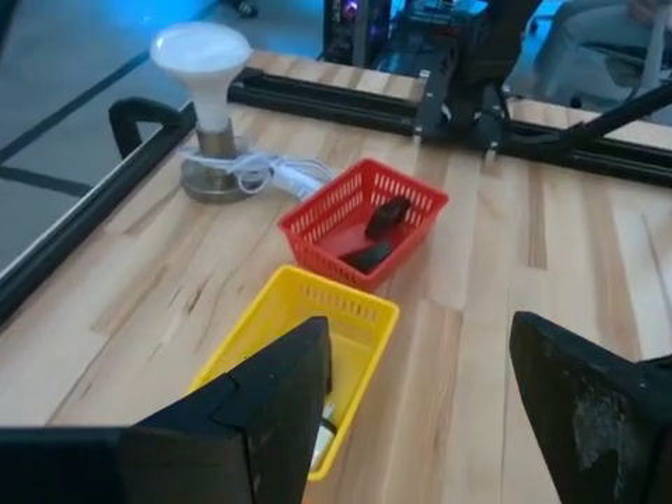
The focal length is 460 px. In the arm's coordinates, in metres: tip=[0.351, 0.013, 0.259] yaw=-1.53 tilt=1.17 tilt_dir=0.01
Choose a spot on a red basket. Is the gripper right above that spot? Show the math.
Red basket: at (339, 209)
Spot straight below the gripper: below the picture
Error right in the picture ≈ -0.044 m
Error up in the picture ≈ 0.341 m
Picture right, in the arm's axes = (cos(yaw), sin(yaw)) = (cos(-1.53), sin(-1.53)) = (0.041, -0.999)
Picture up, in the arm's axes = (-sin(yaw), cos(yaw)) = (0.999, 0.041)
Move = error right · picture right + error up · picture up = -0.044 · (0.041, -0.999) + 0.341 · (0.999, 0.041) = (0.339, 0.058) m
Target = tip + move = (0.351, 0.013) + (0.339, 0.058) = (0.690, 0.071) m
Length of the move = √(0.339² + 0.058²) = 0.344 m
Lined up (within 0.02 m)? 0.344 ≥ 0.02, so no
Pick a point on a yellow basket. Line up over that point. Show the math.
Yellow basket: at (298, 296)
Spot straight below the gripper: below the picture
Error right in the picture ≈ -0.071 m
Error up in the picture ≈ 0.208 m
Picture right, in the arm's axes = (cos(yaw), sin(yaw)) = (cos(-1.53), sin(-1.53)) = (0.041, -0.999)
Picture up, in the arm's axes = (-sin(yaw), cos(yaw)) = (0.999, 0.041)
Move = error right · picture right + error up · picture up = -0.071 · (0.041, -0.999) + 0.208 · (0.999, 0.041) = (0.205, 0.079) m
Target = tip + move = (0.351, 0.013) + (0.205, 0.079) = (0.556, 0.092) m
Length of the move = √(0.205² + 0.079²) = 0.220 m
Lined up before the move (within 0.02 m)? 0.220 ≥ 0.02, so no
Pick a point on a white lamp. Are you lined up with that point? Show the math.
White lamp: at (202, 51)
Spot straight below the gripper: below the picture
Error right in the picture ≈ -0.180 m
Error up in the picture ≈ 0.385 m
Picture right, in the arm's axes = (cos(yaw), sin(yaw)) = (cos(-1.53), sin(-1.53)) = (0.041, -0.999)
Picture up, in the arm's axes = (-sin(yaw), cos(yaw)) = (0.999, 0.041)
Move = error right · picture right + error up · picture up = -0.180 · (0.041, -0.999) + 0.385 · (0.999, 0.041) = (0.377, 0.196) m
Target = tip + move = (0.351, 0.013) + (0.377, 0.196) = (0.728, 0.209) m
Length of the move = √(0.377² + 0.196²) = 0.425 m
Lined up (within 0.02 m)? 0.425 ≥ 0.02, so no
